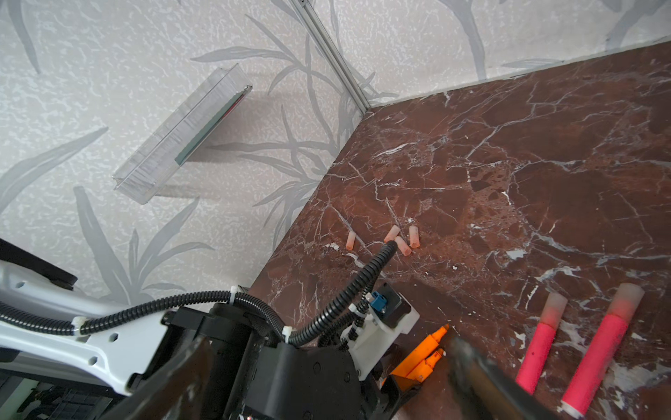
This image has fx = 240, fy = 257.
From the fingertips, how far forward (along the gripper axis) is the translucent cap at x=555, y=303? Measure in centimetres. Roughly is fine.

That'd be 13 cm.

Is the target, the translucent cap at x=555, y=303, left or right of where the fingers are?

Right for the translucent cap at x=555, y=303.

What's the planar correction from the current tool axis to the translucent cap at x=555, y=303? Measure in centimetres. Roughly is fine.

Move the gripper 26 cm right and 12 cm down.

